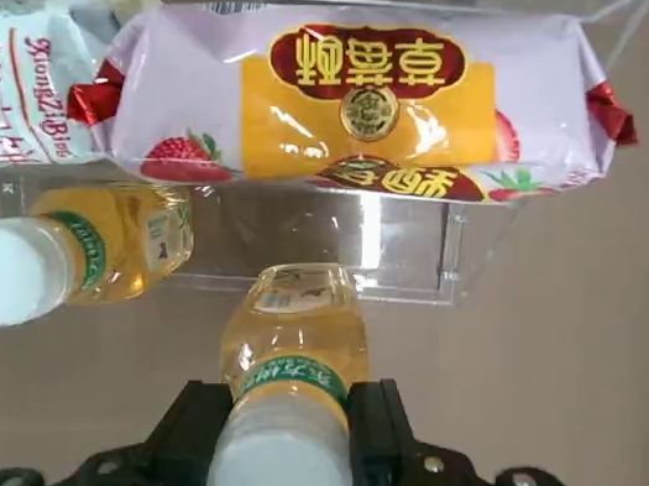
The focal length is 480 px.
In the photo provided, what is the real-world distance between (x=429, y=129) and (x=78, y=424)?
35.2 cm

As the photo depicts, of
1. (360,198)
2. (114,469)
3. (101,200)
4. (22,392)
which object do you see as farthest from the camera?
(22,392)

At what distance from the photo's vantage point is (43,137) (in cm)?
16.2

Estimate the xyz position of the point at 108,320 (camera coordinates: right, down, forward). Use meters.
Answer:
(-0.158, 0.057, 0.347)

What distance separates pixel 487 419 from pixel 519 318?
84mm

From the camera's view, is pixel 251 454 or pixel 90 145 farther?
pixel 90 145

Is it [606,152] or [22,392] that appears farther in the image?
[22,392]

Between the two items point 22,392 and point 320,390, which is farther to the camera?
point 22,392

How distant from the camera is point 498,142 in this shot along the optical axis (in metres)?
0.154

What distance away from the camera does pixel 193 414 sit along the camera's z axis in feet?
0.397

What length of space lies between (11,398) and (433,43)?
385 millimetres

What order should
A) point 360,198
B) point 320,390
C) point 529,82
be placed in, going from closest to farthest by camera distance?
point 320,390 < point 529,82 < point 360,198

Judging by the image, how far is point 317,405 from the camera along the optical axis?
120 millimetres

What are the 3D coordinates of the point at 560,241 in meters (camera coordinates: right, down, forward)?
(0.169, -0.001, 0.342)

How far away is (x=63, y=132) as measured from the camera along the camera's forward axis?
0.161 metres

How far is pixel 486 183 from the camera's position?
0.180m

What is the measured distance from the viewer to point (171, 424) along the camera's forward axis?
0.379 ft

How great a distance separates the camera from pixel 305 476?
109 millimetres

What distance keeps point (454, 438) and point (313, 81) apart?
31.4cm

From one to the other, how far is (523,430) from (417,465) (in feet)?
1.038

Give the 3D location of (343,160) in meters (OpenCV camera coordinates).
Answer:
(0.006, -0.027, 0.155)

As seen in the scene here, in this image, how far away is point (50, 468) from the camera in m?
0.367

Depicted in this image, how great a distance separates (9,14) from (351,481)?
0.176 m
